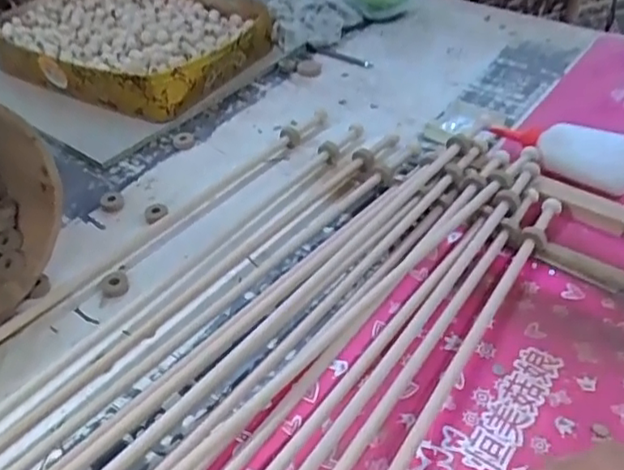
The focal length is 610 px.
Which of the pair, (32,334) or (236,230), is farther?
(236,230)

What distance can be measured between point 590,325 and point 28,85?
0.767 meters

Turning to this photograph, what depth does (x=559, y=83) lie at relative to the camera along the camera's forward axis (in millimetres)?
852

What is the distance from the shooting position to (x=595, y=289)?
1.858ft

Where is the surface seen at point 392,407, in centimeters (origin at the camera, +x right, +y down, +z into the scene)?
(6.2, 13.3, 48.3)

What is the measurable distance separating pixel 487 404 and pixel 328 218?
0.820 ft

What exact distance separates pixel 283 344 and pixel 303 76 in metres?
0.493

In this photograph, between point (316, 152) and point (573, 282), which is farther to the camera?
point (316, 152)

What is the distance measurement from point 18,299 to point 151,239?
5.51 inches

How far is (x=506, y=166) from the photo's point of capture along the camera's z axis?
2.173ft

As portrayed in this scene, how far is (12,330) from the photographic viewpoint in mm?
533

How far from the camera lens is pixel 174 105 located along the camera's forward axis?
2.555 ft

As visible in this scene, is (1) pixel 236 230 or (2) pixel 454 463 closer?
(2) pixel 454 463

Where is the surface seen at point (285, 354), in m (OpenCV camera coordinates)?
(-0.022, 0.100, 0.519)

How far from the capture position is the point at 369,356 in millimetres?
507

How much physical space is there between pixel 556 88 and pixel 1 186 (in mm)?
695

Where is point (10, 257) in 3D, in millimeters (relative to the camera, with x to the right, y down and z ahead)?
(-280, 21, 561)

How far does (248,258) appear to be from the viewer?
0.606 metres

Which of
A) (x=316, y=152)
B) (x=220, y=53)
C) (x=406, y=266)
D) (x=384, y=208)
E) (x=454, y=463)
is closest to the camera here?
(x=454, y=463)

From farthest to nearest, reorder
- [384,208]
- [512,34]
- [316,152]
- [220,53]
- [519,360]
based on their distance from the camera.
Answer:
[512,34] > [220,53] > [316,152] > [384,208] > [519,360]

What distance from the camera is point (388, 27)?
1.028 metres

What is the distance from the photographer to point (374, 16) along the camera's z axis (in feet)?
3.380

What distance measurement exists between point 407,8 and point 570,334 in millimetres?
641
